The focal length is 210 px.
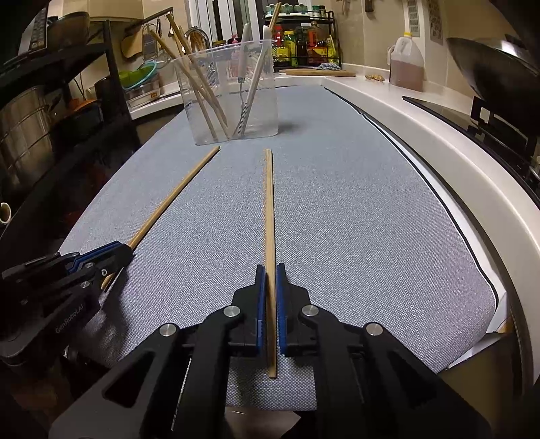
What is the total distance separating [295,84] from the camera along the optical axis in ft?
2.072

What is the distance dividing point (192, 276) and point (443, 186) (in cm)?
26.0

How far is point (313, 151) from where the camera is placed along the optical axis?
249mm

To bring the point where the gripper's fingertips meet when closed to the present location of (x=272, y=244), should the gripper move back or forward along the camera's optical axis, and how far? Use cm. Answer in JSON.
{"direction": "forward", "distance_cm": 1.9}

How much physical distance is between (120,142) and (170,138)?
61.1 centimetres

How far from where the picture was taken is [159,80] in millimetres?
1000

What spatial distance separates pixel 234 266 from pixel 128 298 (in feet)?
0.292

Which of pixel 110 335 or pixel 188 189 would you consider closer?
pixel 110 335

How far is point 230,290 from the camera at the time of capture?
0.125 m

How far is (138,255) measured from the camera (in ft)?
0.501

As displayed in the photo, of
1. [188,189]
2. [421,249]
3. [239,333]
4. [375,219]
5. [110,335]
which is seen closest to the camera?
[239,333]

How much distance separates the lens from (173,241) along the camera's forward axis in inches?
6.35

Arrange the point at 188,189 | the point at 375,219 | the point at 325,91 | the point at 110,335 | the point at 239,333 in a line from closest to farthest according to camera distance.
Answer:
the point at 239,333 < the point at 110,335 < the point at 375,219 < the point at 188,189 < the point at 325,91

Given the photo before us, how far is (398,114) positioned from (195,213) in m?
0.295

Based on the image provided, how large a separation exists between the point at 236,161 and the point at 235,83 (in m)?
0.126

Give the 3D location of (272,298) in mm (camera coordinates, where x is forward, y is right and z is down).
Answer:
(117, 1, 45)

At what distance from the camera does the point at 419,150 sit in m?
0.199

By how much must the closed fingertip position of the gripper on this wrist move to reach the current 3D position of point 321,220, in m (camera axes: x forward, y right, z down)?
(0.033, 0.040, -0.037)

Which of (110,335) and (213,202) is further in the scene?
(213,202)

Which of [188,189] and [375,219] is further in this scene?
[188,189]

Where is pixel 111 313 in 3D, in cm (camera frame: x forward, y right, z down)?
(11.2, -12.2, 7.1)

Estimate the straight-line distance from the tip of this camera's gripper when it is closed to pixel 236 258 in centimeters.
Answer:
3.0

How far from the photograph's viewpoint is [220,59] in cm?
22.1

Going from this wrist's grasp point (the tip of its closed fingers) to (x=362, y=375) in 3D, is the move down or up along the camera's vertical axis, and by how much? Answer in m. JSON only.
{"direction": "down", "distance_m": 0.018}

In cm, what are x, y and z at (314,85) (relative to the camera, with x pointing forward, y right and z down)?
(62.4, 16.2, -49.2)

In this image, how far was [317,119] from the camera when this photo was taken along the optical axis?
1.131ft

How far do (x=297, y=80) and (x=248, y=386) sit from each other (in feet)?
2.663
